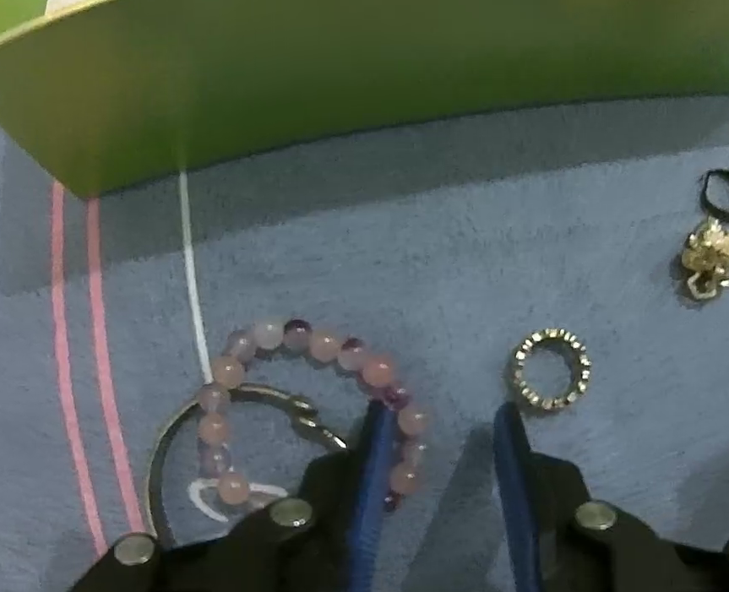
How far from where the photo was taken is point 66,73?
3.60 inches

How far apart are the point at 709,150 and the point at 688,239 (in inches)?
1.76

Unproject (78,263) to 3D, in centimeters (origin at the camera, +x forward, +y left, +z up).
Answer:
(14.1, 8.7, 0.9)

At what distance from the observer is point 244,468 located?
12.8cm

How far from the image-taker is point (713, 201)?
14.8cm

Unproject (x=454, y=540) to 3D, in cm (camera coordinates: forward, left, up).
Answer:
(12.3, -2.2, -6.4)

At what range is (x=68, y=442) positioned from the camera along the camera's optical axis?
12.8 cm

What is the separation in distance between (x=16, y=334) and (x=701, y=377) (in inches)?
8.32

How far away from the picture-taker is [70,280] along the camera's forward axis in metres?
0.139

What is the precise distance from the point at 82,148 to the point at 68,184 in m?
0.020

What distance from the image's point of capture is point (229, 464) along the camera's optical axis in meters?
0.128

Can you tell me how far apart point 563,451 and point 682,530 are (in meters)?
0.049

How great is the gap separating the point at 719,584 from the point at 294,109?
0.140 m

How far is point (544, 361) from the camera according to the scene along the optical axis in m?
0.135

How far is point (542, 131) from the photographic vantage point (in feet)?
0.499

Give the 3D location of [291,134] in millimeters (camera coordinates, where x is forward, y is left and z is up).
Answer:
(143, 22, 46)

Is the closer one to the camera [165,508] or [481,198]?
[165,508]

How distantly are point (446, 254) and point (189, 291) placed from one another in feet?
0.236

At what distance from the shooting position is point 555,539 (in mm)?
72
